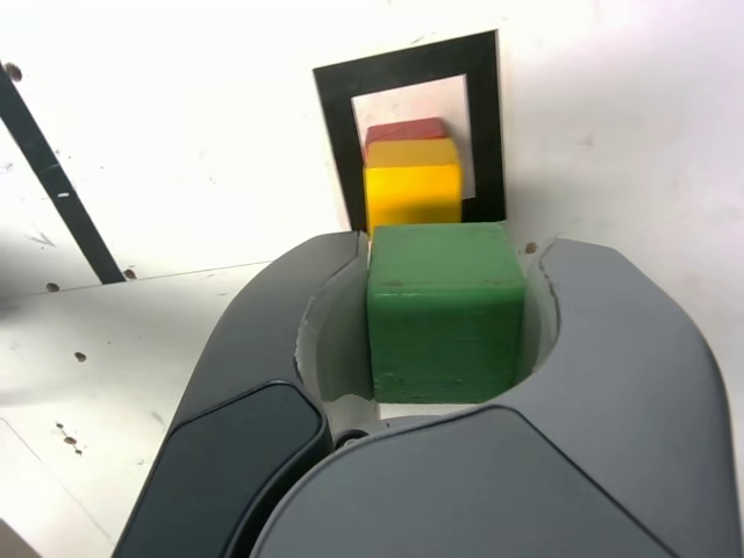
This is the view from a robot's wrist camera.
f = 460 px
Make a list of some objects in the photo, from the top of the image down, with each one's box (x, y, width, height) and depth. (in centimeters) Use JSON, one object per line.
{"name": "red cube", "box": [364, 117, 85, 40], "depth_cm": 23.6}
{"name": "yellow cube", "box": [364, 138, 98, 99], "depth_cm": 18.7}

